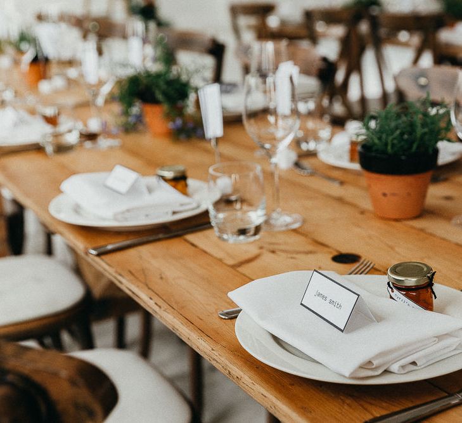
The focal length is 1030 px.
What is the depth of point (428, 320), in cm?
102.3
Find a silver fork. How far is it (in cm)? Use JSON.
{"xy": [353, 270], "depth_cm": 121.3}
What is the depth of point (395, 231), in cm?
134.4
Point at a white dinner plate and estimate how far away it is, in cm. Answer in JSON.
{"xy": [89, 219], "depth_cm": 139.6}
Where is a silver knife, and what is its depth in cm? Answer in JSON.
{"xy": [145, 240], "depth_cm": 134.9}
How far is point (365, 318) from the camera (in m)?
1.034
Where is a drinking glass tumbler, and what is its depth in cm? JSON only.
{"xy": [236, 200], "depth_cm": 136.3}
